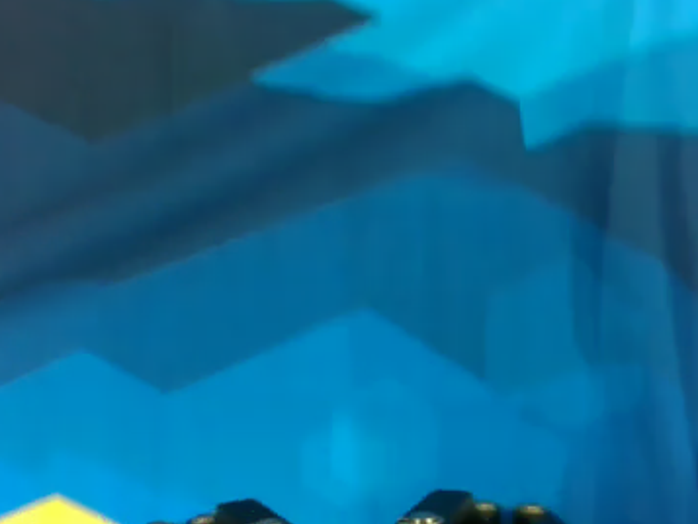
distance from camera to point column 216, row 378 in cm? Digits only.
43.3
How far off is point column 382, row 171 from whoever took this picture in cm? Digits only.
42.3
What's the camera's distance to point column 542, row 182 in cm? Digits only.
42.5
